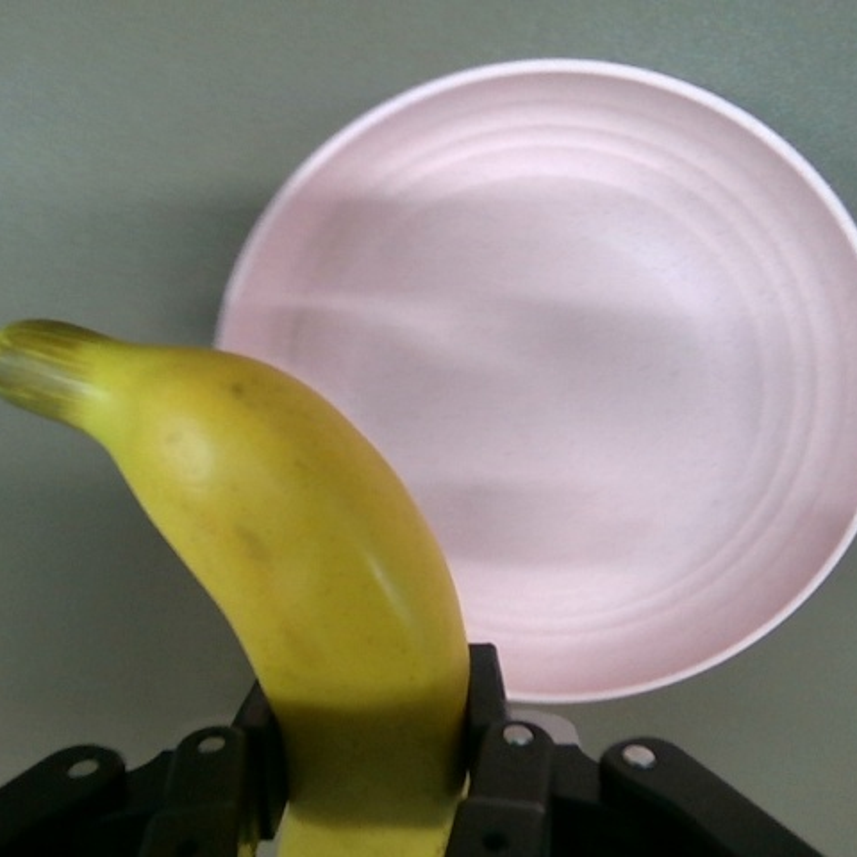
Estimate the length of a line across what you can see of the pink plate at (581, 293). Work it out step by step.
True size ≈ 18.6 cm
Edge pixels: (387, 103), (803, 600)
Apparent size = √((803 − 387)² + (600 − 103)²) = 648 px
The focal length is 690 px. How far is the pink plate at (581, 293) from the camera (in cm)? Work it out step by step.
Distance from the camera = focal length × true size / apparent size = 690 × 18.6 / 648 = 19.8 cm
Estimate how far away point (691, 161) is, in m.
0.186
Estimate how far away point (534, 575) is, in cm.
24.0
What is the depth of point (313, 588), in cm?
11.4
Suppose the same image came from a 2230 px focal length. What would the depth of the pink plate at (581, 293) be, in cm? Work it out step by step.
Distance from the camera = focal length × true size / apparent size = 2230 × 18.6 / 648 = 64.0 cm
